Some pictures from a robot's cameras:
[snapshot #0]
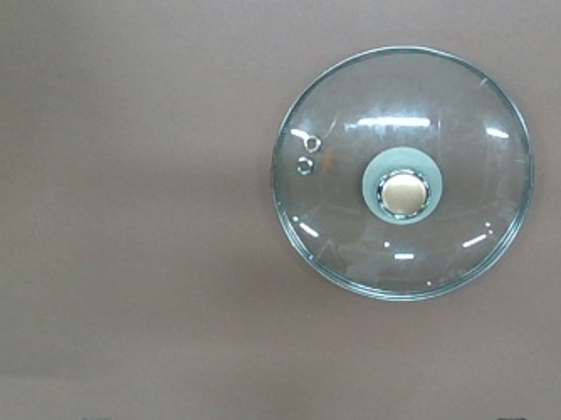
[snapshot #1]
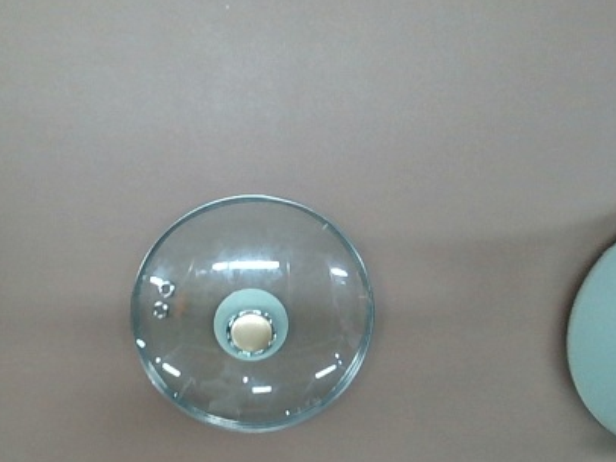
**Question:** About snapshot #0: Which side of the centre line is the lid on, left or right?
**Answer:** Right

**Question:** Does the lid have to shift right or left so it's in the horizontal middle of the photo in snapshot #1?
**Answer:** Right

